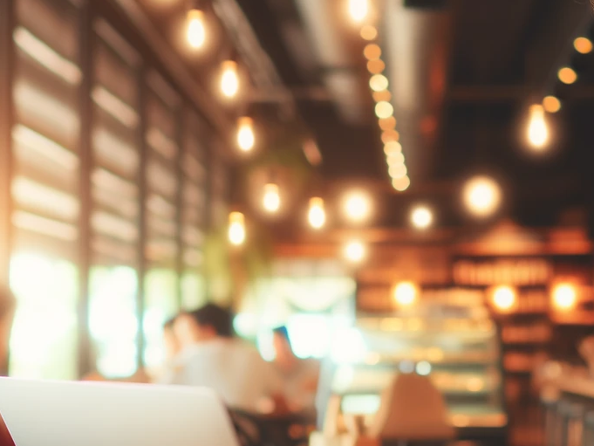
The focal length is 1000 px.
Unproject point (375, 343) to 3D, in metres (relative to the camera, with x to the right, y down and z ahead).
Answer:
(0.49, 0.75, 6.25)

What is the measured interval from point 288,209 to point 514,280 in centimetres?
337

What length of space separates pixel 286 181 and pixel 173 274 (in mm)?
1703

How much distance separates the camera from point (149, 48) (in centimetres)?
839

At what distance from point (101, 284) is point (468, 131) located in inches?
282

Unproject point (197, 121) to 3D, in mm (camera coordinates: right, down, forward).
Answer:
(-977, -1019, 10720)

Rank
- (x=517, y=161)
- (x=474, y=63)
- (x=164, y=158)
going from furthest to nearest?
(x=517, y=161) → (x=474, y=63) → (x=164, y=158)

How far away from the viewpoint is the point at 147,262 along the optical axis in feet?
27.8

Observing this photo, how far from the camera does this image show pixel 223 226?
38.2 ft

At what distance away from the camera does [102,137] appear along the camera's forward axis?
25.1ft

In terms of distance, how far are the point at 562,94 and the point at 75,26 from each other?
4.20 meters

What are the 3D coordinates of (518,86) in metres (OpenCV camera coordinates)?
(2.45, -1.52, 11.00)

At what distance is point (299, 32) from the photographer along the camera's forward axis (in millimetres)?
10328

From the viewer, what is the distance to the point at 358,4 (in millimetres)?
5348

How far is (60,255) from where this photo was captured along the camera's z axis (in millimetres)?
6570

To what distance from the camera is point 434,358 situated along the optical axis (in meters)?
6.19

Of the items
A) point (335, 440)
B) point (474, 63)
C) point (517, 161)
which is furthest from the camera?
point (517, 161)

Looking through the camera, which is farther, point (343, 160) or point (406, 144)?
point (343, 160)

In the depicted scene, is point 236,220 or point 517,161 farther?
point 517,161

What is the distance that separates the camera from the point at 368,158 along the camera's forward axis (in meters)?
13.9

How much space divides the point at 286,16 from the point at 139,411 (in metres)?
9.34

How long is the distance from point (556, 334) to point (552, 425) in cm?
588

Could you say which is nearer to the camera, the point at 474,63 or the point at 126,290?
the point at 126,290
